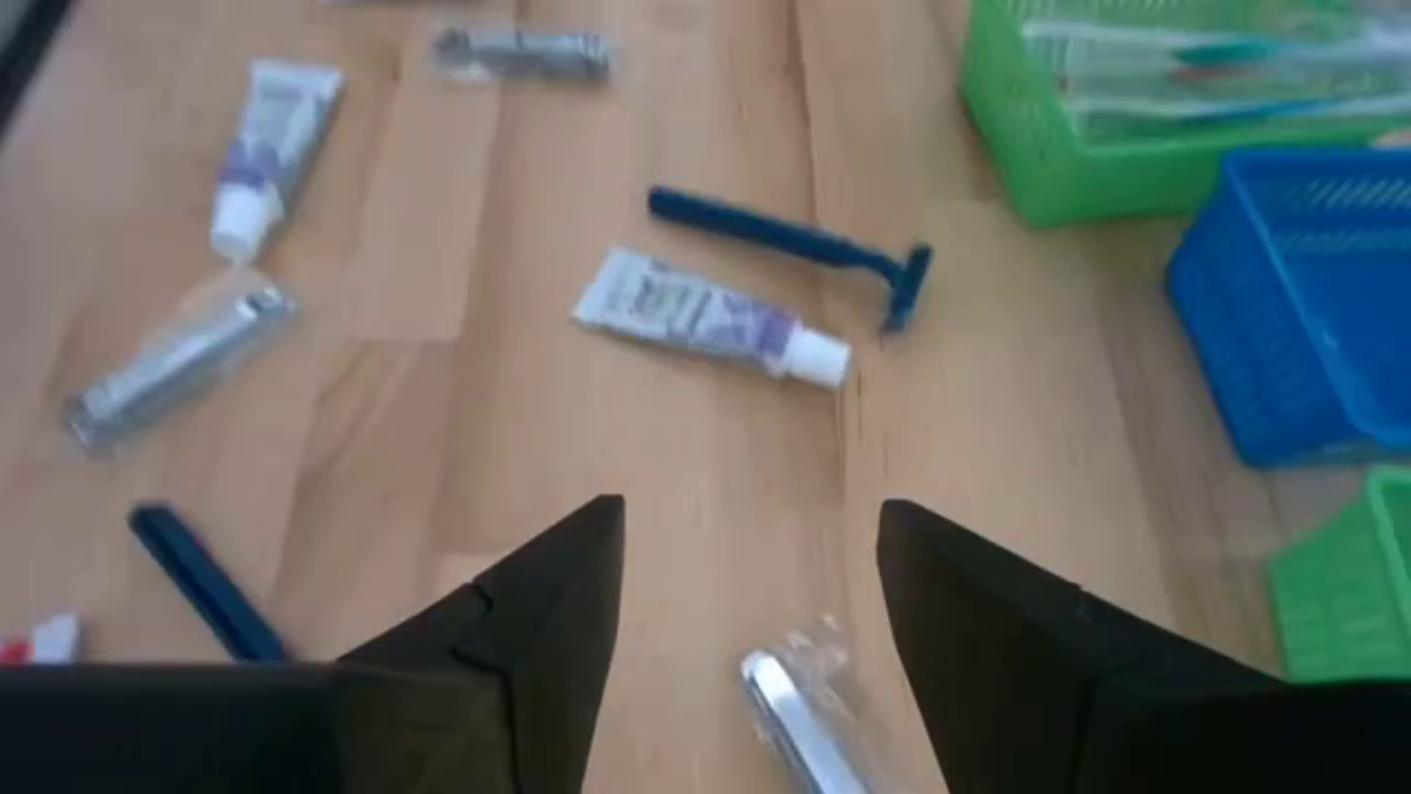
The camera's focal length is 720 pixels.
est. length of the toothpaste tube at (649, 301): 0.099 m
